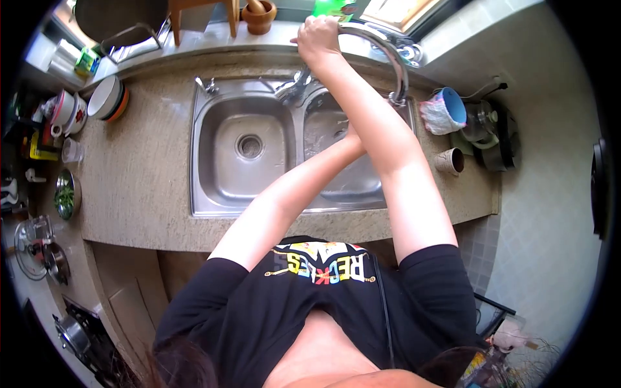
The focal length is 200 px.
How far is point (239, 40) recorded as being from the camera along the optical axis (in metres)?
0.446

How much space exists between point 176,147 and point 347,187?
657 millimetres

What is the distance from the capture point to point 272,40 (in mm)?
473

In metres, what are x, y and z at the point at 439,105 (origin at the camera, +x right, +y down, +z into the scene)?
(0.466, -0.291, 0.525)

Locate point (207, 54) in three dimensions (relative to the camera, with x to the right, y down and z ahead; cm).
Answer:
(-29.7, -42.1, 46.0)

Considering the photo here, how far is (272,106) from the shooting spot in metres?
0.867

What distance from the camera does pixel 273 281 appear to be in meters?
0.207

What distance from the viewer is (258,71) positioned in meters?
0.541

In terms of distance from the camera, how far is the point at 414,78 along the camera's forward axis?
0.577m

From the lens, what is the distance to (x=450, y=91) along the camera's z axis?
0.509 m

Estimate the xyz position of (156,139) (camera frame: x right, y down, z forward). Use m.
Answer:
(-0.454, -0.154, 0.478)

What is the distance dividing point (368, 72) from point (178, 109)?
63.3cm

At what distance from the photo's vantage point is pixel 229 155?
693 millimetres

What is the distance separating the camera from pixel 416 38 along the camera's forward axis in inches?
19.22

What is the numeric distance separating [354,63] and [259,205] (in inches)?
21.50
